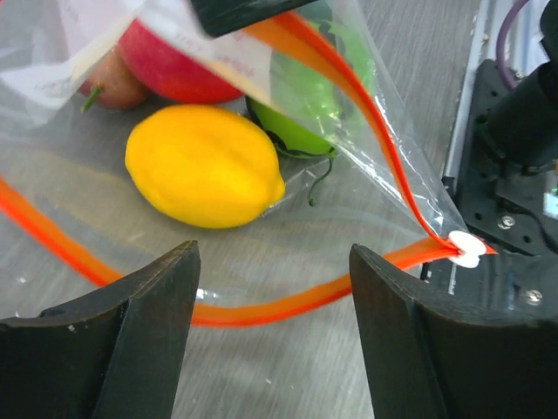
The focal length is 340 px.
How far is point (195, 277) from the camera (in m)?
0.142
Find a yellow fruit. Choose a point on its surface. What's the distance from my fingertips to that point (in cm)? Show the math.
Where the fingertips would meet: pixel (273, 250), depth ≈ 14.9 cm
Yellow fruit: pixel (204, 165), depth ≈ 16.7 cm
Ahead = object depth - fingertip depth = 16.7 - 14.9 = 1.8 cm
Right of the fingertips ≈ -3.4 cm
Down from the fingertips ≈ -3.9 cm
Distance = sqrt(ahead^2 + right^2 + down^2) = sqrt(1.8^2 + (-3.4)^2 + (-3.9)^2) = 5.5 cm
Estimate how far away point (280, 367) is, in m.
0.190
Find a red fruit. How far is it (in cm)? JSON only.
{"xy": [200, 89], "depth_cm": 18.3}
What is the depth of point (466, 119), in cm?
30.5
